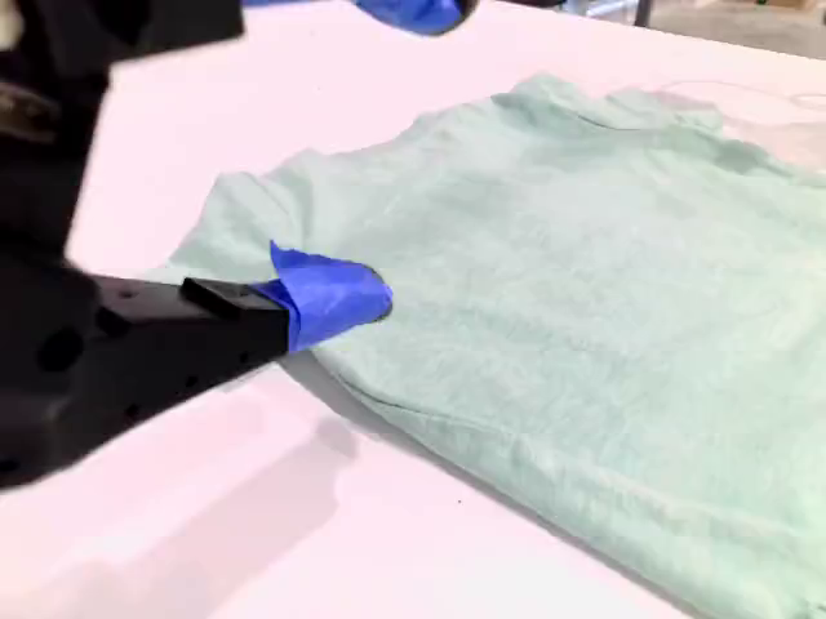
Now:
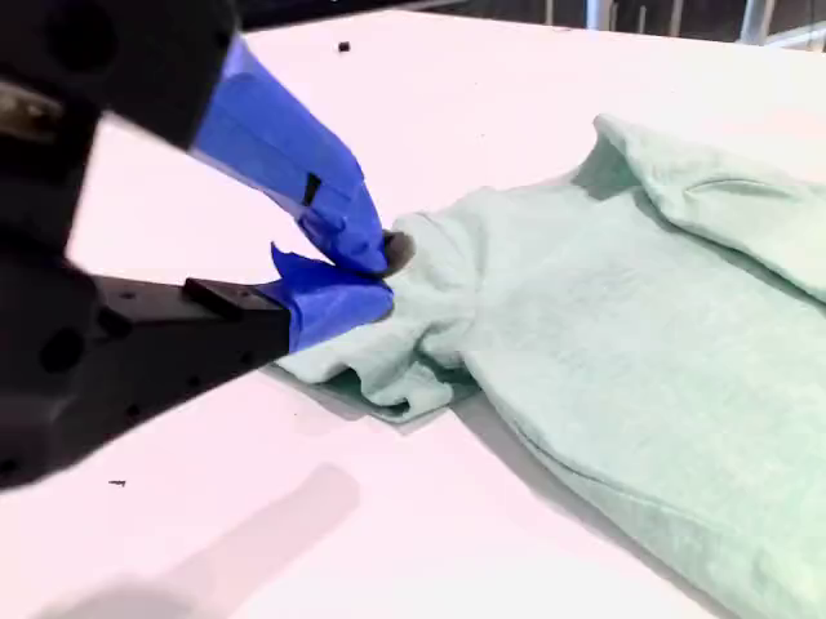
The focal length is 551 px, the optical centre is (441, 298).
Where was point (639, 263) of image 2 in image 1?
[448, 223]
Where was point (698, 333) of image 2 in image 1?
[491, 281]
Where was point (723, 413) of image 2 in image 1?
[504, 344]
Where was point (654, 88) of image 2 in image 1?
[470, 59]
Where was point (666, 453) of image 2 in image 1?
[459, 379]
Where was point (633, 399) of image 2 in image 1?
[436, 339]
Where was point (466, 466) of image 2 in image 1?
[289, 411]
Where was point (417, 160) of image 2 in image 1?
[236, 119]
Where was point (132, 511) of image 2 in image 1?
out of view
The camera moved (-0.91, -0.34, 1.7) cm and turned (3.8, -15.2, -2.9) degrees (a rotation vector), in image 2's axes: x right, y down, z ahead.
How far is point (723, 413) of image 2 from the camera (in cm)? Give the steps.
In image 1: (504, 344)
Lens distortion: too large to triangulate
Depth ≈ 14.9 cm
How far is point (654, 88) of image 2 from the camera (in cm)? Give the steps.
In image 1: (470, 59)
Lens distortion: too large to triangulate
Depth ≈ 45.3 cm
